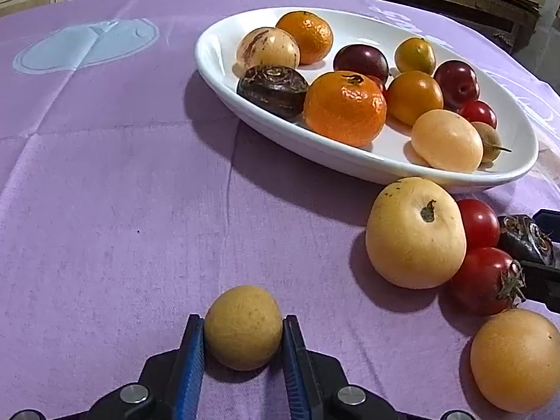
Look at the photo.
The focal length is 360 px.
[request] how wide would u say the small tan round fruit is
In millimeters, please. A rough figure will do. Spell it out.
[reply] twenty-five millimetres
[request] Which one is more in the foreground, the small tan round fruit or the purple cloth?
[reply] the small tan round fruit
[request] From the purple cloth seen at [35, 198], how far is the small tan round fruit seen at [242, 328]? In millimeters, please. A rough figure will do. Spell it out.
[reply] one hundred thirty-five millimetres
